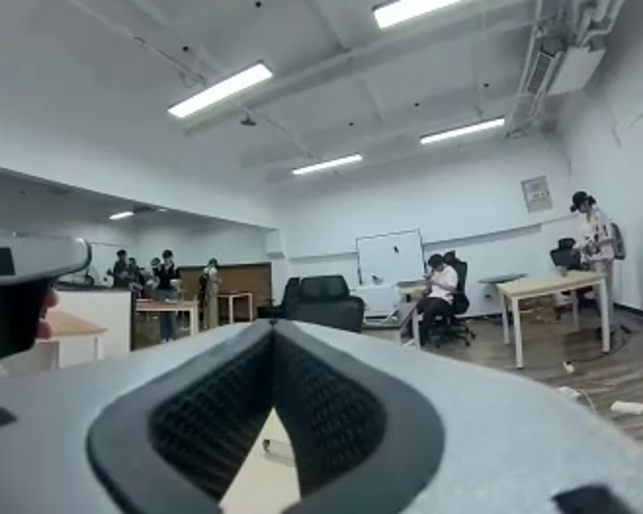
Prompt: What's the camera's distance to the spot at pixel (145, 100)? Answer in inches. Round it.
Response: 128 in.

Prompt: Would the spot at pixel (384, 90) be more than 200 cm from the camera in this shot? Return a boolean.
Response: True

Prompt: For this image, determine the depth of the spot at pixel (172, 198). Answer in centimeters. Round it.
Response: 383 cm.

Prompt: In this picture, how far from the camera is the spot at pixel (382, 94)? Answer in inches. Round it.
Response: 147 in.

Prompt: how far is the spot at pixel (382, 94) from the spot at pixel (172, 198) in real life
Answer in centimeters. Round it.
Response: 341 cm.

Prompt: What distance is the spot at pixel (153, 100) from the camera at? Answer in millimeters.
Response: 3281 mm.

